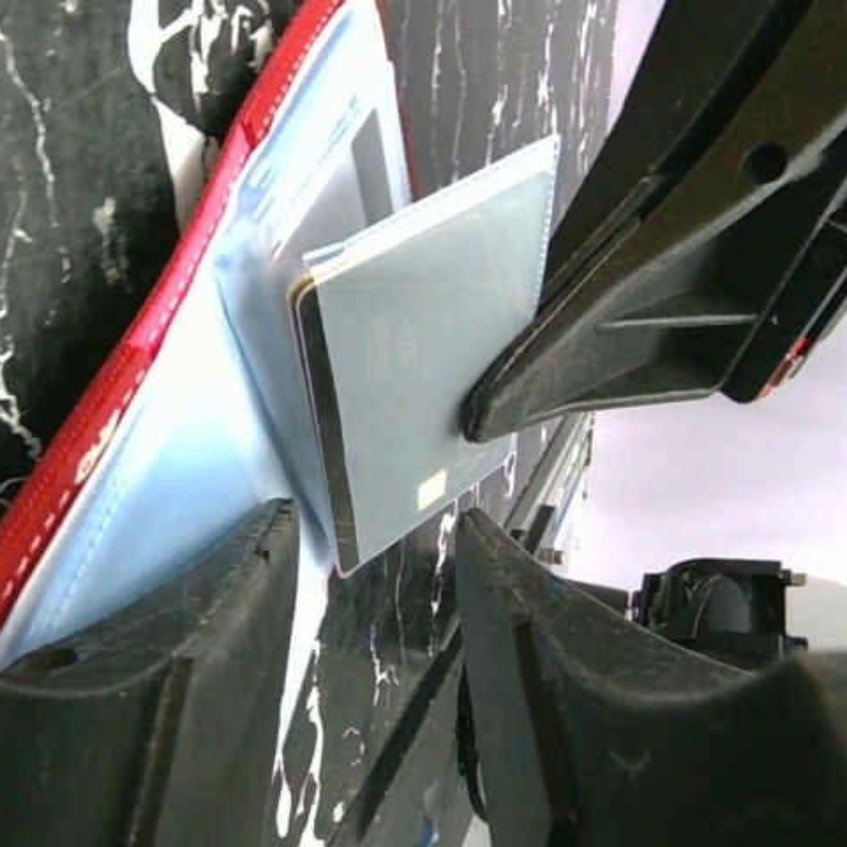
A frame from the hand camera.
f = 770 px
[request] Report the depth value at the grey card.
(A) 27 centimetres
(B) 13 centimetres
[reply] (B) 13 centimetres
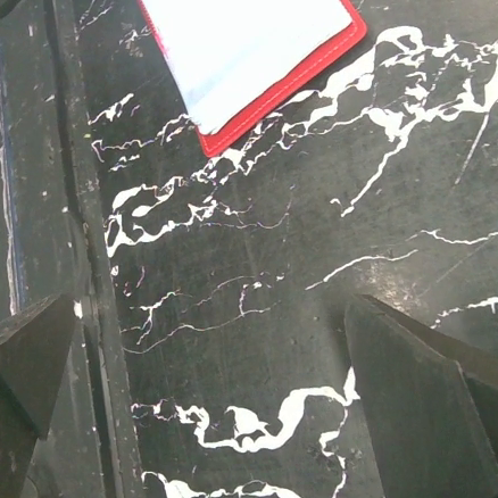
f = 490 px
[request] Report the depth value at the red cover at (215, 142).
(A) 27 centimetres
(B) 15 centimetres
(C) 49 centimetres
[reply] (A) 27 centimetres
